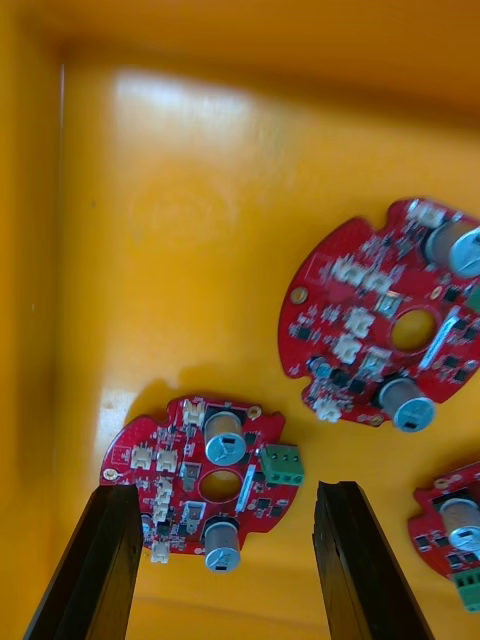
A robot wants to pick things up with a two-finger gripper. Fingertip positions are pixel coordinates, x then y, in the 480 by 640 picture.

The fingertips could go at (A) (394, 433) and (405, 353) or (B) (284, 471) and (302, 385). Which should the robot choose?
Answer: A

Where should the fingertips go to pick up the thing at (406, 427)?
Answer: [[357, 422], [440, 366]]

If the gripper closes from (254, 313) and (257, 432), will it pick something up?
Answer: No

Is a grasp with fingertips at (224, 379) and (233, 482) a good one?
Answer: Yes

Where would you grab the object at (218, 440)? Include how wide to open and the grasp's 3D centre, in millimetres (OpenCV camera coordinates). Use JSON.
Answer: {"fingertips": [[178, 440], [271, 429]], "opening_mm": 38, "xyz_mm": [-2, 51, 161]}

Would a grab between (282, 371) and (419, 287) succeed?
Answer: No

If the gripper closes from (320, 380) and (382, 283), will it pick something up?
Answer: No

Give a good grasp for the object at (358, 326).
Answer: [[318, 322], [386, 345]]

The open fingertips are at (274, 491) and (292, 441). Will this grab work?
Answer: Yes

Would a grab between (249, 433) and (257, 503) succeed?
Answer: No

